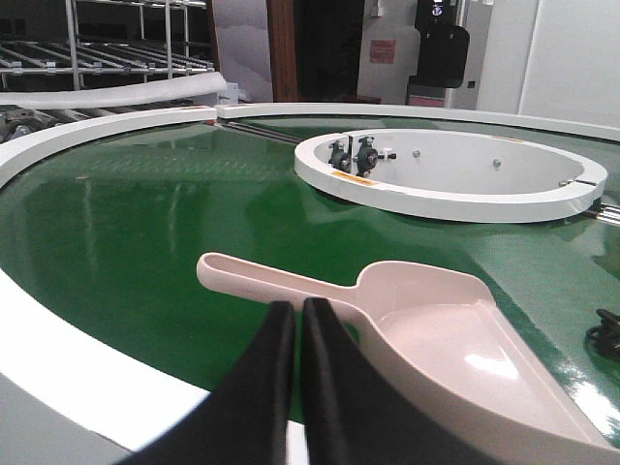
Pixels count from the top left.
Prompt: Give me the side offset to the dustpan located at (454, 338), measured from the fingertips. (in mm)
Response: right 145

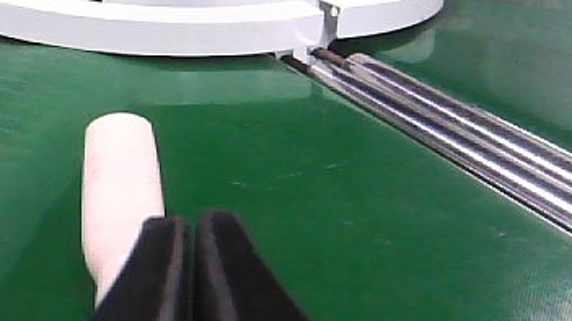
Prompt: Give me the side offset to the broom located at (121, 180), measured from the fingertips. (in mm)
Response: left 29

